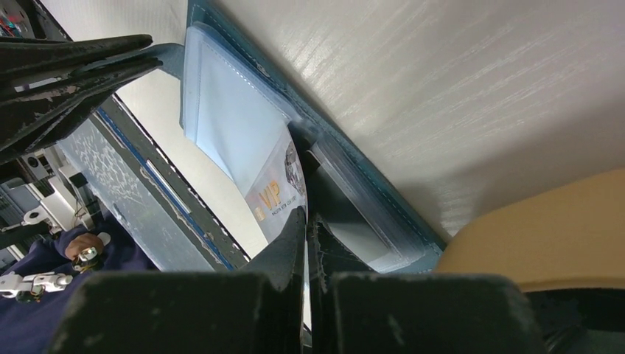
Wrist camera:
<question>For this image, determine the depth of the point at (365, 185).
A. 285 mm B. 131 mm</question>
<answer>B</answer>
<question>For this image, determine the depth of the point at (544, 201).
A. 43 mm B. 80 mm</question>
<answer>B</answer>
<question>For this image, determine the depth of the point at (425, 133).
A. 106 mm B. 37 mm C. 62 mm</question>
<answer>A</answer>
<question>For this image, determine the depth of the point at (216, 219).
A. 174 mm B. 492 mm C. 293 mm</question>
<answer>C</answer>
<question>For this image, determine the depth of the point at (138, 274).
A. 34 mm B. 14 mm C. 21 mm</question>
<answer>A</answer>
